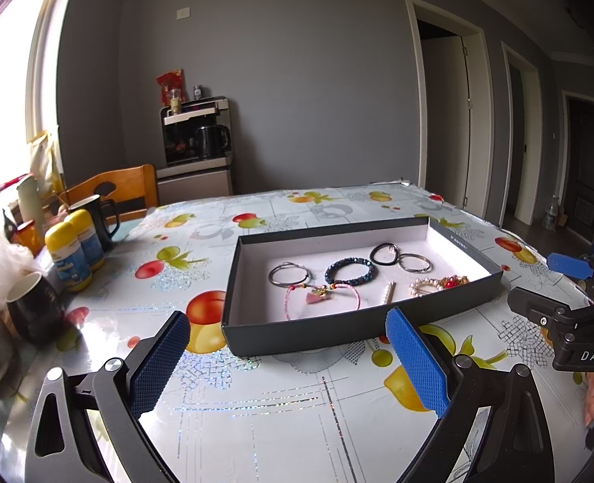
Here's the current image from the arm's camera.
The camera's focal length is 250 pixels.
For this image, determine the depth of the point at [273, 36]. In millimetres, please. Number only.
1078
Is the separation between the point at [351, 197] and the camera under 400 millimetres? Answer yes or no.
no
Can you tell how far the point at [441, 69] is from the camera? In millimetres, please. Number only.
1563
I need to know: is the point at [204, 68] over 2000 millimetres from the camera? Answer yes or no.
no
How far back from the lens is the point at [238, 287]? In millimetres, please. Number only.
261
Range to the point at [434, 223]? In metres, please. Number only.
0.334
